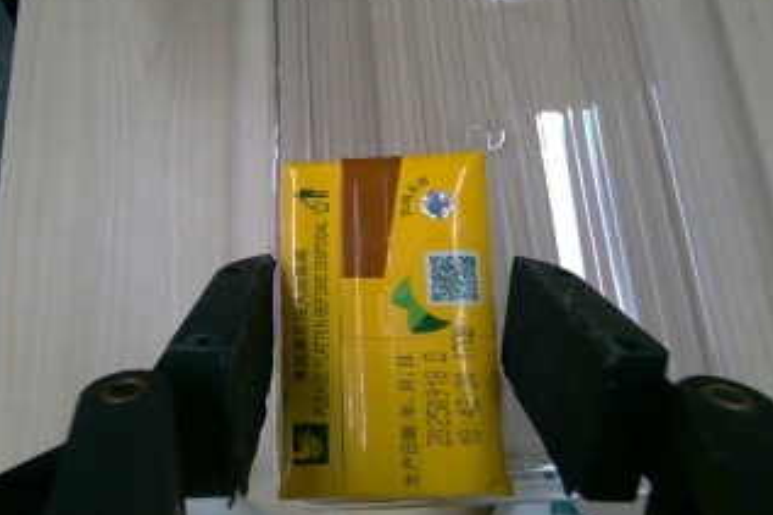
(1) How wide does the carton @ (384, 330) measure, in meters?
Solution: It's about 0.033 m across.
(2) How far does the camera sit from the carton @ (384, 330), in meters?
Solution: Somewhere near 0.082 m.
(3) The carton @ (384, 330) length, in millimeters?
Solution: 53 mm or so.
